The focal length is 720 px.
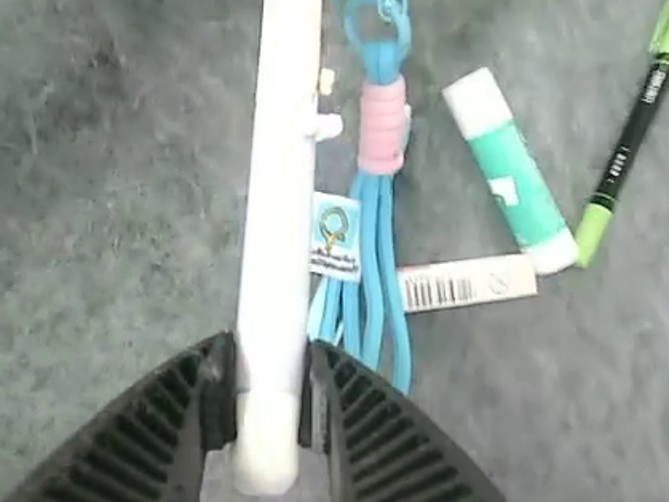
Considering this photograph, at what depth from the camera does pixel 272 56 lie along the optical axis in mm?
151

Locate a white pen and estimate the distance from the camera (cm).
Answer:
[285, 104], 14.7 cm

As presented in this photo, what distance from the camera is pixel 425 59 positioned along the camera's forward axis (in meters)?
0.289

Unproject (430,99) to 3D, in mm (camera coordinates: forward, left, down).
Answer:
(288, -38, -60)

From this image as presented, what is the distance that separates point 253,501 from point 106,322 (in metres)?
0.082

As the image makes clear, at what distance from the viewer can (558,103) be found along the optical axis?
302 mm

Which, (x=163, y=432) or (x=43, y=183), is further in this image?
(x=43, y=183)

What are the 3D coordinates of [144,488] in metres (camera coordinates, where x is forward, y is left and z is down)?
(0.093, 0.025, 0.031)

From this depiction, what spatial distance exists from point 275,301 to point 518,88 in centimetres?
19.9

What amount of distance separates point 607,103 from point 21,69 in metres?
0.233

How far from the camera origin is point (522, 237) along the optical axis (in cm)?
27.8

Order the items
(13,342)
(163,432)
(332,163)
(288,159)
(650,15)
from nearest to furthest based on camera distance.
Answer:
(163,432)
(288,159)
(13,342)
(332,163)
(650,15)

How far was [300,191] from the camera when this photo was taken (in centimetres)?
14.4

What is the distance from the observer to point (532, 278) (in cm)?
27.7

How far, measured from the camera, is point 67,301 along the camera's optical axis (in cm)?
24.7

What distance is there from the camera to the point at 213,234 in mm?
261

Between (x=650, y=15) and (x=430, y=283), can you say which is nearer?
(x=430, y=283)

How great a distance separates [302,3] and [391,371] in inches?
6.21
